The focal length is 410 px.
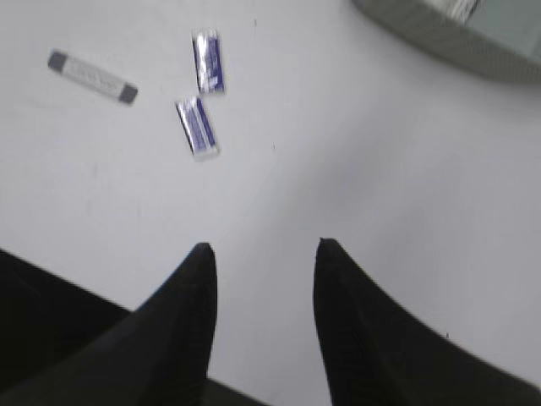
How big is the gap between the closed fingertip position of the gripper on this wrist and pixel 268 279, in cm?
24.5

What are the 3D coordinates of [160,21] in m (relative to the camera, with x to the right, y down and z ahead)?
(-0.086, -0.128, 0.322)

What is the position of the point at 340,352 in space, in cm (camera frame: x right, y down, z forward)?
(1.5, 3.7, 9.3)

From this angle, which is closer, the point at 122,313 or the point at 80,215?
the point at 80,215

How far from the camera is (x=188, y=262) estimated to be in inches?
4.04

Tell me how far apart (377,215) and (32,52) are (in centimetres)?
30.3

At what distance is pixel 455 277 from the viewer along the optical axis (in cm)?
37.9

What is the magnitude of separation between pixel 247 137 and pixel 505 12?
0.237 metres

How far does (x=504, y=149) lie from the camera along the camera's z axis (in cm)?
36.9

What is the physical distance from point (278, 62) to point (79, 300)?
31.7 centimetres

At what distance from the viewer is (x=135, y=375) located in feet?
0.199

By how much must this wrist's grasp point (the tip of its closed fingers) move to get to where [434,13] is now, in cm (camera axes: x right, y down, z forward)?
(9.9, -13.1, 13.2)

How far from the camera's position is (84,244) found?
339mm

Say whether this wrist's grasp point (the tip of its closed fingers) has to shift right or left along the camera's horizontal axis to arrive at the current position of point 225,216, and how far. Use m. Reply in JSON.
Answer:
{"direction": "left", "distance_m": 0.038}

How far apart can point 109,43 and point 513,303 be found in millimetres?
417

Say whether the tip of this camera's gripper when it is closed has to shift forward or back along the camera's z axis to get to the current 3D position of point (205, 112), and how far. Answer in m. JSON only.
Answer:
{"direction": "forward", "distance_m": 0.213}

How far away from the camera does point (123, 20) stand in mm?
318

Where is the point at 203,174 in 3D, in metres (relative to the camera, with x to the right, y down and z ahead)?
(-0.057, -0.011, 0.341)

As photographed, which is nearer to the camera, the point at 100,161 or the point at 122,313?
the point at 100,161

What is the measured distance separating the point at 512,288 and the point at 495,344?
0.186 feet

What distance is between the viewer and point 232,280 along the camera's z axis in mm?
357

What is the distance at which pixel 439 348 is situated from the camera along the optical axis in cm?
7.0

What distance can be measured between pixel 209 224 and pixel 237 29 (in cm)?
15.9

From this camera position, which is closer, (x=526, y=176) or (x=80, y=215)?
(x=80, y=215)

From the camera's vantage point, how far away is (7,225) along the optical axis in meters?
0.331
